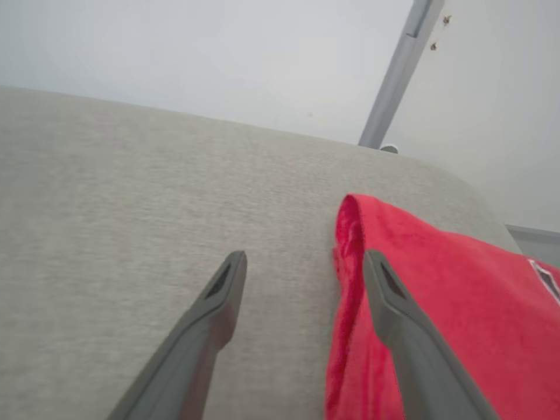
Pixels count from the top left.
the spot at pixel (469,65) depth (from camera) (centimeters) ... 45.0
the garment near (450,279) depth (from camera) (centimeters) ... 17.4
the spot at pixel (87,227) depth (from camera) (centimeters) ... 19.7
